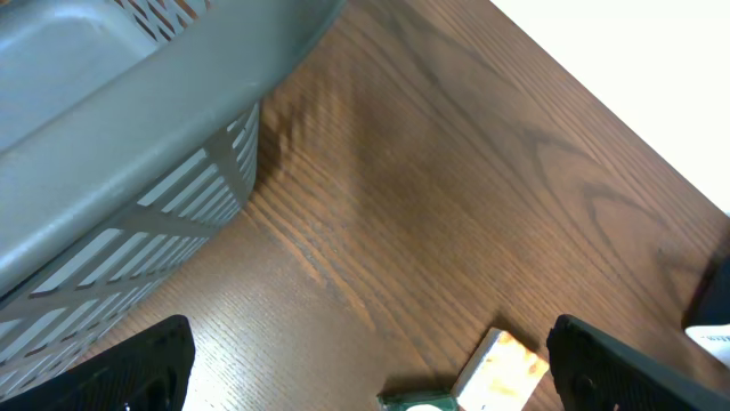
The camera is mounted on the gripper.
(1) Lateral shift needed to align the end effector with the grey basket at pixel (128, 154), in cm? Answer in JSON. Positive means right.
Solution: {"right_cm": -5.1}
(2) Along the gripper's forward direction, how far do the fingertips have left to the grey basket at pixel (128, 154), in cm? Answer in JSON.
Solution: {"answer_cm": 0.5}
